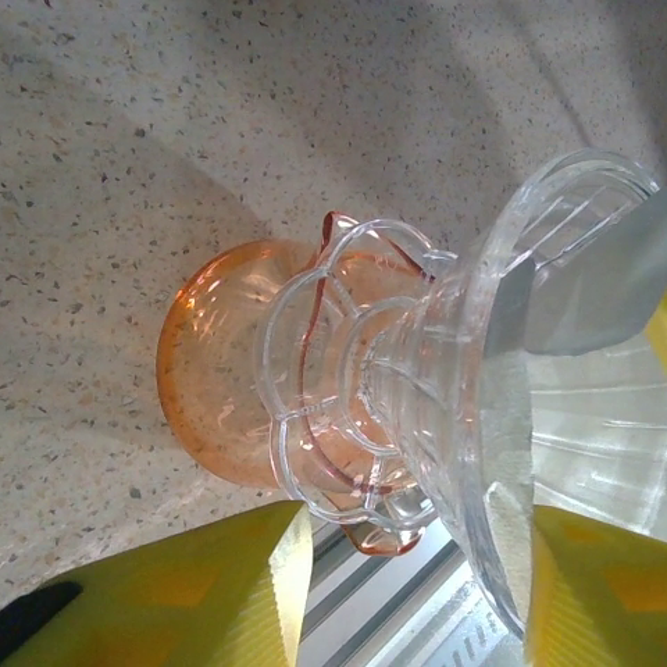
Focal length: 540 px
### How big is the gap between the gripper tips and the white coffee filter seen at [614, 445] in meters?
approximately 0.072 m

